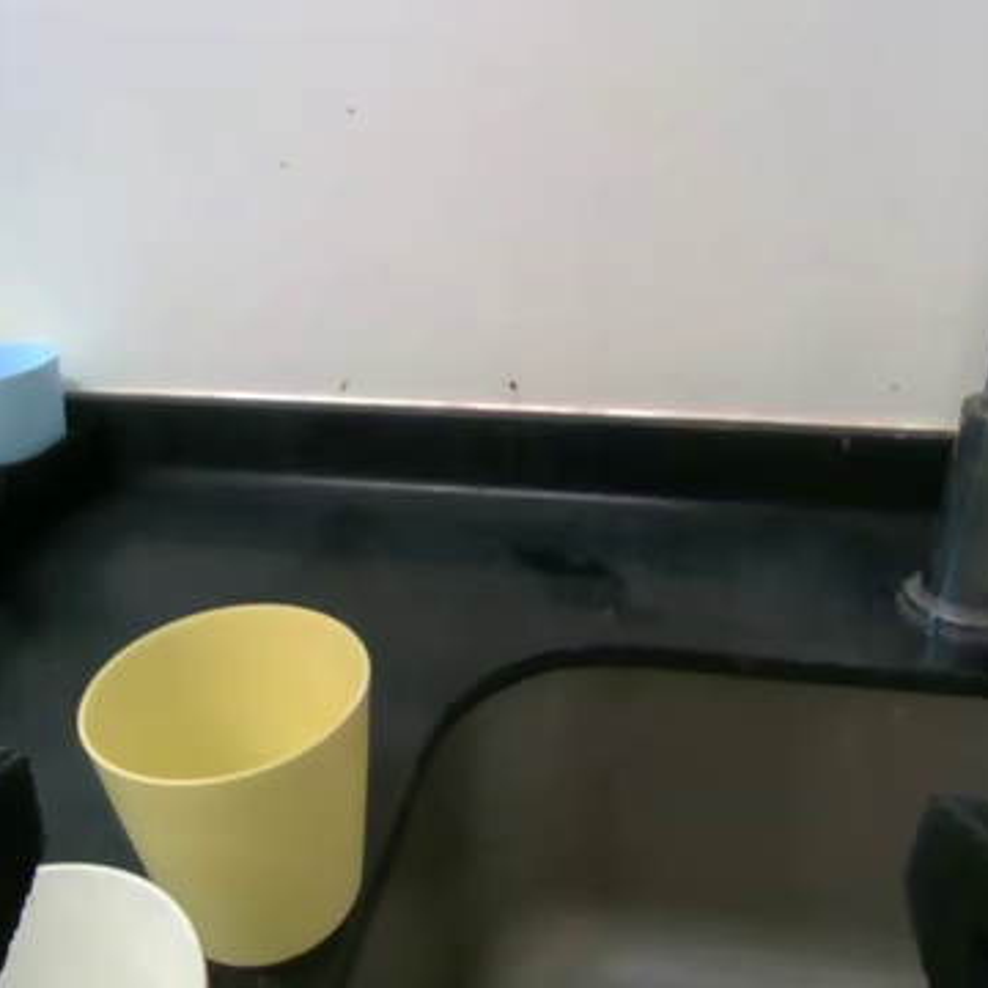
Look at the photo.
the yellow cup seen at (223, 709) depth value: 0.28 metres
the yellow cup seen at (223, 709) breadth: 0.07 metres
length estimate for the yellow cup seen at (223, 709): 0.10 metres
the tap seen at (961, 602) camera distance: 0.39 metres
